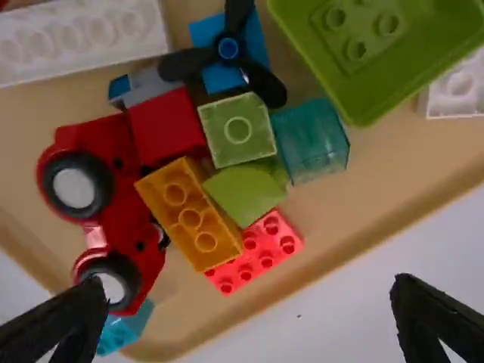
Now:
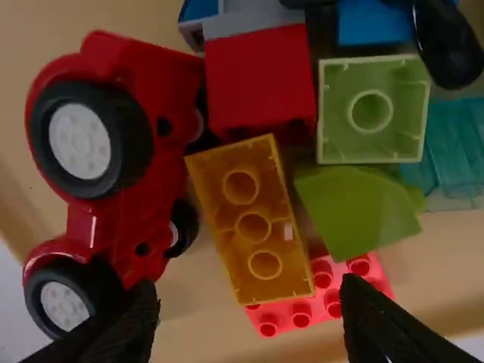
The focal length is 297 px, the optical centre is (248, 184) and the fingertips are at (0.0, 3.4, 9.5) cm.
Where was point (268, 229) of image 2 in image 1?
[200, 217]
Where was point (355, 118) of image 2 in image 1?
[231, 135]
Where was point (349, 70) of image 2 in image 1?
[218, 108]
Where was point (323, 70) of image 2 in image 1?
[200, 112]
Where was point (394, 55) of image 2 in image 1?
[240, 93]
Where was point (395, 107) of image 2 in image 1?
[252, 123]
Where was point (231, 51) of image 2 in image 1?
[143, 113]
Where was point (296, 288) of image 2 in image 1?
[231, 253]
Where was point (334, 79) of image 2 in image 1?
[212, 115]
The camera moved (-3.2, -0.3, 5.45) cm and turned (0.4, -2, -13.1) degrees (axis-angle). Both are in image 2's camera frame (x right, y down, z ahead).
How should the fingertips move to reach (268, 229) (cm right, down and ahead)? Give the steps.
Same point in image 1: (200, 217)
Lens distortion: small
Corrected for the turn = (200, 217) rotated by (-0.4, 2, 13.1) degrees = (204, 208)
Shift in x = 204 - 268 = -64 px
Pixels from centre = 204 - 248 = -44 px
Depth = (focal length * move right - pixels from centre * move ahead) / shift = (297 * (-3.2) - (-44) * 5.45) / (-64) = (-950.4 - (-239.8)) / (-64) = -710.6 / (-64) = 11.1 cm
Right of the camera = (x - centre x) * depth / focal length = (268 - 248) * 11.1 / 297 = 0.7 cm
Down from the camera = (y - centre y) * depth / focal length = (229 - 184) * 11.1 / 297 = 1.7 cm
Offset = (right, down, depth) - fingertips = (0.7, 1.7, 11.1) - (0.0, 3.4, 9.5) = (0.7, -1.7, 1.6) cm
Between the fingers? no
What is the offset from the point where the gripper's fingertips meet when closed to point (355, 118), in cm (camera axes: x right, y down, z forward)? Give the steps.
Same point in image 1: (231, 135)
Lens distortion: small
Corrected for the turn = (231, 135) rotated by (-0.4, 2, 13.1) degrees = (253, 136)
Shift in x = 253 - 355 = -102 px
Pixels from centre = 253 - 248 = 5 px
Depth = (focal length * move right - pixels from centre * move ahead) / shift = (297 * (-3.2) - 5 * 5.45) / (-102) = (-950.4 - 27.25) / (-102) = -977.65 / (-102) = 9.6 cm
Right of the camera = (x - centre x) * depth / focal length = (355 - 248) * 9.6 / 297 = 3.5 cm
Down from the camera = (y - centre y) * depth / focal length = (118 - 184) * 9.6 / 297 = -2.1 cm
Offset = (right, down, depth) - fingertips = (3.5, -2.1, 9.6) - (0.0, 3.4, 9.5) = (3.5, -5.5, 0.1) cm
Between the fingers? no
